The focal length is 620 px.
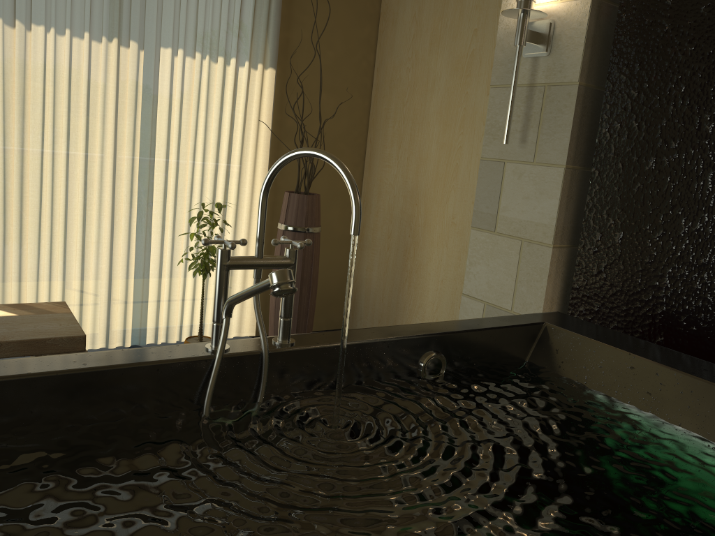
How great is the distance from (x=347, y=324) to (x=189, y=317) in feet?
8.26

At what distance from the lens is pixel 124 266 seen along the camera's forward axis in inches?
131

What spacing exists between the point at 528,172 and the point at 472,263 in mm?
494

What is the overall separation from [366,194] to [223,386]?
111 inches

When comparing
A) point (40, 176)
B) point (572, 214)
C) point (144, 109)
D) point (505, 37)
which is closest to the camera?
point (572, 214)

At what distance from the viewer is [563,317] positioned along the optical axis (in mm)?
1997

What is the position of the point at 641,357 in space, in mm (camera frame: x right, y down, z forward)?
(755, 264, 1648)

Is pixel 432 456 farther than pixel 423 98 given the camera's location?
No

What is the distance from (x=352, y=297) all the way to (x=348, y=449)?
117 inches

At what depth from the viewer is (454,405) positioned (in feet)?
4.88

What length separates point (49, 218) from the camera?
3.09 m

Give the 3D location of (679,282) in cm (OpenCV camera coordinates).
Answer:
(105, 8, 201)

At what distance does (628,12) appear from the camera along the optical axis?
2156 millimetres

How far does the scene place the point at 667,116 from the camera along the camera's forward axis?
2040mm

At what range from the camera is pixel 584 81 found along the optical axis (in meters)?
2.32

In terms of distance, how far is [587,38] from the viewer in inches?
89.8

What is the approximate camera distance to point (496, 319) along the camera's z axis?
1888 mm

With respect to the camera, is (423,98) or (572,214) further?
(423,98)

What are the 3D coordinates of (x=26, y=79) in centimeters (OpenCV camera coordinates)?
(-155, -84, 290)

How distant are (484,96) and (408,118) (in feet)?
2.07

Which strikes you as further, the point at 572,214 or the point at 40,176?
the point at 40,176

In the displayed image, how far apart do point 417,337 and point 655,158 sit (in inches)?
43.1

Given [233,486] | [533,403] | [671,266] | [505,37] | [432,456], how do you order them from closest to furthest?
1. [233,486]
2. [432,456]
3. [533,403]
4. [671,266]
5. [505,37]
